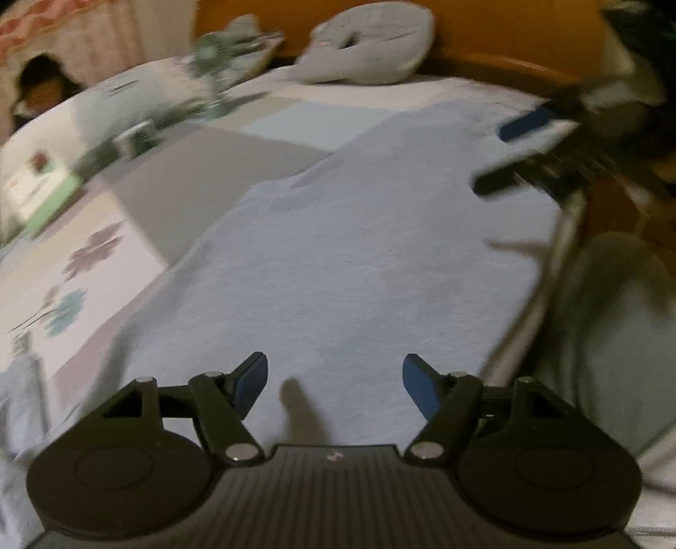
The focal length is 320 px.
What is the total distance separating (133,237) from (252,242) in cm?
19.1

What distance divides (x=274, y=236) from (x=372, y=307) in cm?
12.1

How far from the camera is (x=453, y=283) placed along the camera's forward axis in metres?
0.220

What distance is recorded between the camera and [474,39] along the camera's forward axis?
503mm

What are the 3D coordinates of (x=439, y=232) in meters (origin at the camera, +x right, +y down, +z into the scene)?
(0.090, -0.045, 0.258)

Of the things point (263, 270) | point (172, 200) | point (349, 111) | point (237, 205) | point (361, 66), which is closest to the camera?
point (263, 270)

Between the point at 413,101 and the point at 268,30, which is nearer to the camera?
the point at 413,101

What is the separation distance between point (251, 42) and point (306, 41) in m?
0.196

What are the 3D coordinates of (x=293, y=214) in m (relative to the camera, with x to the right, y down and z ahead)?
(-0.040, -0.068, 0.299)

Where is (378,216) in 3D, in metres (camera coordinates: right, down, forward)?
(0.040, -0.063, 0.280)

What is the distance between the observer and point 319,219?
11.32 inches

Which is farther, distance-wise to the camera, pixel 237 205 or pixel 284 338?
pixel 237 205

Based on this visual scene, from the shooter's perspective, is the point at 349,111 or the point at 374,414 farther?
the point at 349,111

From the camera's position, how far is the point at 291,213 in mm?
300

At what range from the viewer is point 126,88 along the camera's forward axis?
558 mm

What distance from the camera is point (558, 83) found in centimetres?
43.1

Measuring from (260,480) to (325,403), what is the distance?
5.14 inches

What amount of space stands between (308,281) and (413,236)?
0.096m

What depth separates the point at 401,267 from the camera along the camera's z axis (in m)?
0.236

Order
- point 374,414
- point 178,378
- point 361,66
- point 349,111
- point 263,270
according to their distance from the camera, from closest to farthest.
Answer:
1. point 374,414
2. point 178,378
3. point 263,270
4. point 349,111
5. point 361,66

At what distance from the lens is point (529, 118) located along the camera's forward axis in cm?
20.1

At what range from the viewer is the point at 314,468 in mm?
54

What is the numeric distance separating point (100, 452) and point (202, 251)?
251 millimetres
